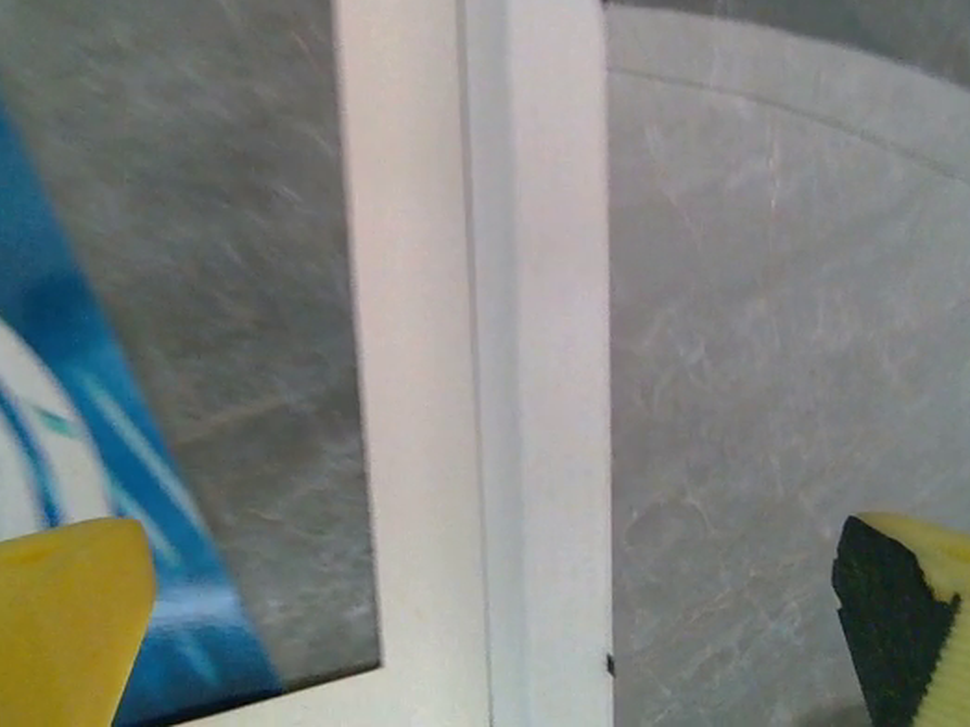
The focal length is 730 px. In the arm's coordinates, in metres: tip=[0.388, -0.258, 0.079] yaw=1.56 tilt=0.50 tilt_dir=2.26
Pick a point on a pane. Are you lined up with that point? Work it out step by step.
Pane: at (846, 32)
Spot straight below the gripper: (376, 412)
Gap right in the picture ≈ 0.121 m
Gap up in the picture ≈ 0.082 m
Picture right, in the arm's axes = (cos(yaw), sin(yaw)) = (cos(1.56), sin(1.56)) = (0.011, 1.000)
Picture up, in the arm's axes = (-sin(yaw), cos(yaw)) = (-1.000, 0.011)
Move = gap right × picture right + gap up × picture up = 0.121 × (0.011, 1.000) + 0.082 × (-1.000, 0.011) = (-0.081, 0.122) m
New position = tip + move = (0.388, -0.258) + (-0.081, 0.122) = (0.307, -0.136) m
Distance to move = √((-0.081)² + 0.122²) = 0.146 m
Lined up (within 0.02 m)? 0.146 ≥ 0.02, so no
